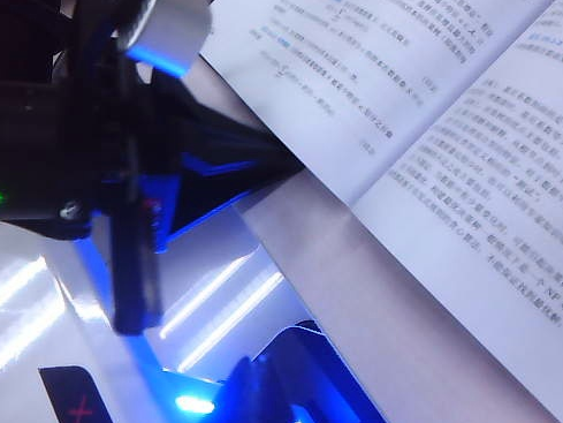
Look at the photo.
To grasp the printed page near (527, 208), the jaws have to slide right.
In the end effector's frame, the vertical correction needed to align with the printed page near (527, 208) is 4 centimeters down.
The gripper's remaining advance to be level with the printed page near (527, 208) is 11 centimeters.
